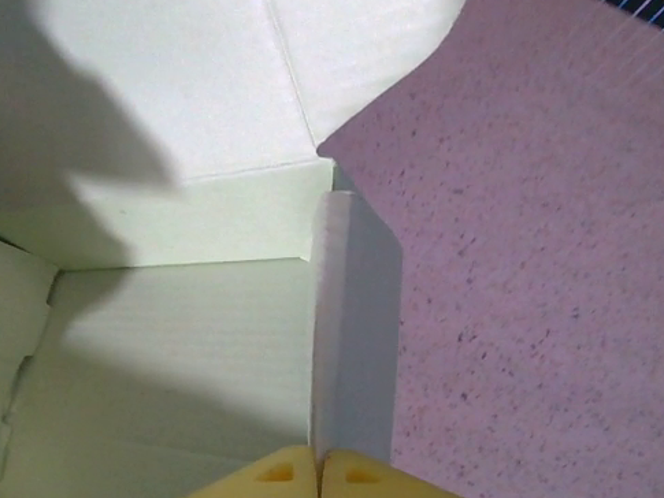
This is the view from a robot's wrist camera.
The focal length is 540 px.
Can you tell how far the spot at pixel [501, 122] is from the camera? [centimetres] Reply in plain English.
Roughly 38.4 cm from the viewpoint.
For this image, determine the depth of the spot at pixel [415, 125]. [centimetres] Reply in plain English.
The depth is 35.0 cm.
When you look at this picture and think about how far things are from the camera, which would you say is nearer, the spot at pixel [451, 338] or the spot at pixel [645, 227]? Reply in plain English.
The closer one is the spot at pixel [451, 338].
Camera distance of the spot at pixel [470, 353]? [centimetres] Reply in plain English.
It's 28.5 cm away.
